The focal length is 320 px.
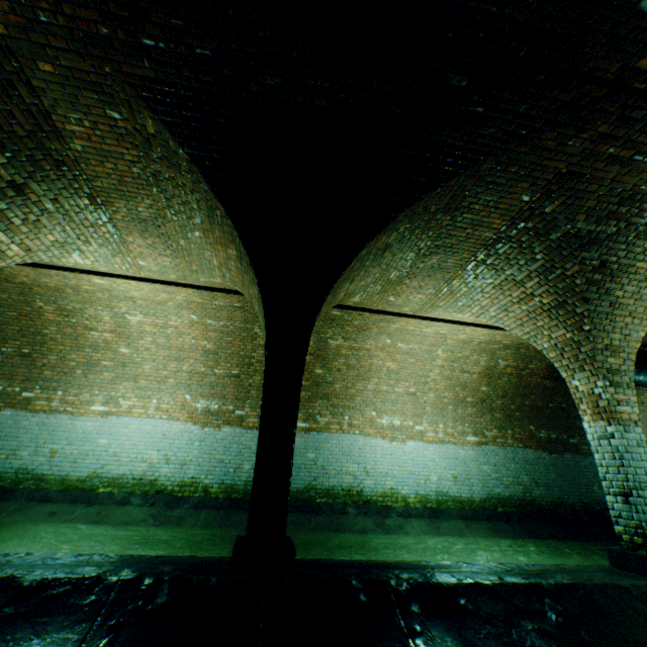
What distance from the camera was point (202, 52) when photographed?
2.84 m

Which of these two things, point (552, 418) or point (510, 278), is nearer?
point (510, 278)

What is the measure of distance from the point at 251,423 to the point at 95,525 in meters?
3.61

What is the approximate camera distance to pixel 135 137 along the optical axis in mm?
3760

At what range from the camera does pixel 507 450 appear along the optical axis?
31.0 feet

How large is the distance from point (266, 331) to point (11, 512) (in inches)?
279

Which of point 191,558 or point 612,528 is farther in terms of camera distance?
point 612,528

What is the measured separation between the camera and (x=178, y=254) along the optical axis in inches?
230

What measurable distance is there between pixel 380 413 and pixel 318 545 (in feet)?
12.1

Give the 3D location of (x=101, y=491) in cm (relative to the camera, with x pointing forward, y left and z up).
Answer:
(725, 498, -377)

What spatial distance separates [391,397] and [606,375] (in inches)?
202

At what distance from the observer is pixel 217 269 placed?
5.67 meters

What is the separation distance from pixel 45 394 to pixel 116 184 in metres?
6.33

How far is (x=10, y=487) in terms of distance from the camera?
699cm

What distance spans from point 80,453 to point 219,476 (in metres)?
3.24

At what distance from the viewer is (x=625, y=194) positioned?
4047mm

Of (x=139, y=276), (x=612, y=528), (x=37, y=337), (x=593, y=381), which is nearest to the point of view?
(x=593, y=381)

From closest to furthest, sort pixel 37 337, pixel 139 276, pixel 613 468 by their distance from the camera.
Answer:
pixel 613 468 < pixel 139 276 < pixel 37 337

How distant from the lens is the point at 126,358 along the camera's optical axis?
8242mm

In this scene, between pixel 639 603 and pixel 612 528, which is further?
pixel 612 528

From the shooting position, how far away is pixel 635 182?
380 centimetres

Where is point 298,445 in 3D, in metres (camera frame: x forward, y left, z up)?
(8.48, 0.65, -3.19)

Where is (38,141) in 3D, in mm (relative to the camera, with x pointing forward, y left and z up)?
(3801, 3343, 2144)
